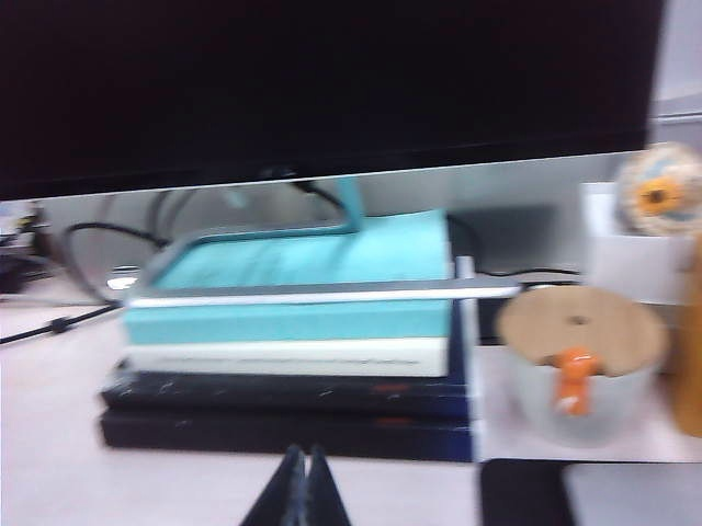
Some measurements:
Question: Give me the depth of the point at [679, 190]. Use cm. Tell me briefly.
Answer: Its depth is about 34.5 centimeters.

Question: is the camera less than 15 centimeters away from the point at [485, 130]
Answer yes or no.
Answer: No

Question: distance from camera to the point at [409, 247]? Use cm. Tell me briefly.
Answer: 44.4 centimeters or so.

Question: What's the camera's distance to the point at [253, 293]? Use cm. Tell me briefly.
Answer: Maybe 39.2 centimeters.

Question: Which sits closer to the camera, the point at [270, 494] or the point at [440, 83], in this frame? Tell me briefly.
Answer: It looks like the point at [270, 494] is nearer.

